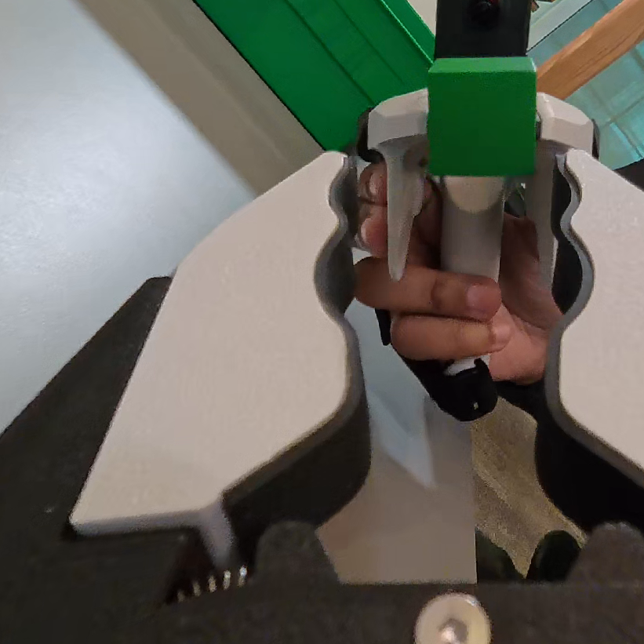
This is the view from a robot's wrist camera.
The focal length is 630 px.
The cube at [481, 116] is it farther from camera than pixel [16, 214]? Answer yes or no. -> No
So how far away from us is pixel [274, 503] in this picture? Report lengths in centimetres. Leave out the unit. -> 7.3
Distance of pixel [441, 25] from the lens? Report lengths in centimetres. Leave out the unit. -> 27.5
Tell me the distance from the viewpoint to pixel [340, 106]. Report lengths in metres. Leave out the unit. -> 0.437
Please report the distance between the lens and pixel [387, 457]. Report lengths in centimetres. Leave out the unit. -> 28.9
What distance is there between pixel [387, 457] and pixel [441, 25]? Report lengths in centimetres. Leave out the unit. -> 19.8
